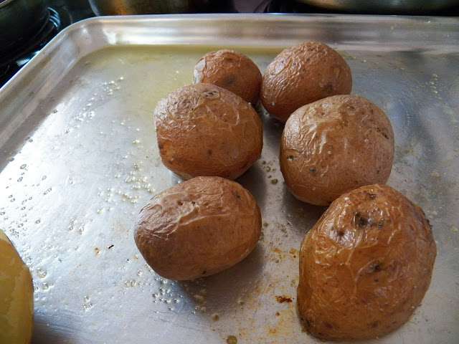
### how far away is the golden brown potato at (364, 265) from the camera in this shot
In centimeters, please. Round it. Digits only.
28

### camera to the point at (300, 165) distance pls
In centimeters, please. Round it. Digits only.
34

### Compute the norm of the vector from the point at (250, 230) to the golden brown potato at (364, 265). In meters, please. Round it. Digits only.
0.07

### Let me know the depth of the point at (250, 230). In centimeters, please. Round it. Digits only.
32

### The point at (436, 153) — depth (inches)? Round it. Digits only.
16

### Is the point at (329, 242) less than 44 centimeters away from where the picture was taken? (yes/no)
yes

